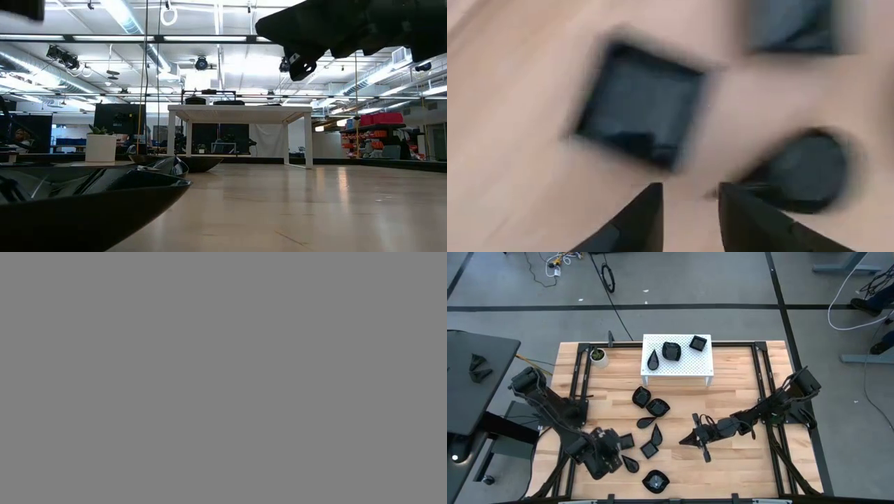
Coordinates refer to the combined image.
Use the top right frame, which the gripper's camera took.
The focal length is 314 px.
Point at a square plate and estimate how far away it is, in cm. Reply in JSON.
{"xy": [643, 104], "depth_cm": 17.8}
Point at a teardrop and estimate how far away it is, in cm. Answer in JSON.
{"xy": [807, 172], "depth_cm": 18.2}
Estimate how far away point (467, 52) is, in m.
0.173
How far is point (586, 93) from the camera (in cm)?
17.9
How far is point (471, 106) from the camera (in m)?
0.173
